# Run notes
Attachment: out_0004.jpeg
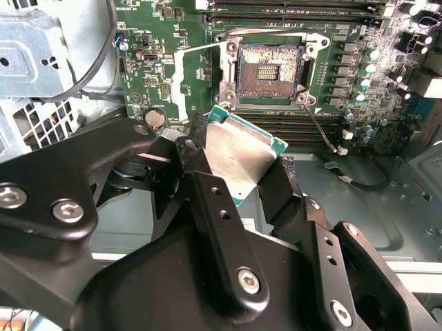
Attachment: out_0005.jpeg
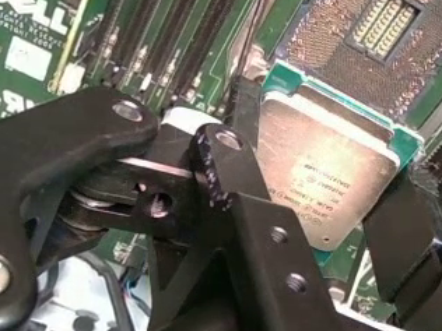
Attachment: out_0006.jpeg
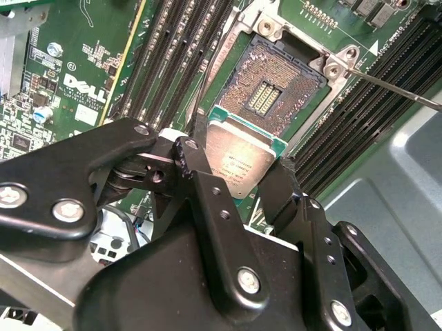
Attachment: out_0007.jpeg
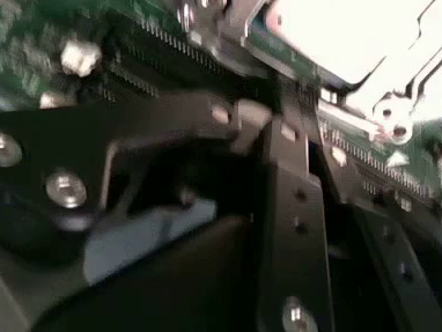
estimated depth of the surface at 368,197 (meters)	0.110
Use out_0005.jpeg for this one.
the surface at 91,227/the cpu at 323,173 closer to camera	surface at 91,227
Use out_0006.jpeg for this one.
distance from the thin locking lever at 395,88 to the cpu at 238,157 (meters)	0.079
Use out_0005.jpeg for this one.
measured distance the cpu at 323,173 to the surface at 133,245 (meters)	0.113
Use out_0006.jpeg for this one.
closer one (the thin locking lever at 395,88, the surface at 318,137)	thin locking lever at 395,88
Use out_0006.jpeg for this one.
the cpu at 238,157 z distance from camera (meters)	0.145
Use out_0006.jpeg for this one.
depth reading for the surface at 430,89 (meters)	0.166
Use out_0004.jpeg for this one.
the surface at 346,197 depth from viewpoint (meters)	0.261
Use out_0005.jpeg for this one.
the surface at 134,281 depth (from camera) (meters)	0.227
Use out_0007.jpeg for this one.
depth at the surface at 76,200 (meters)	0.073
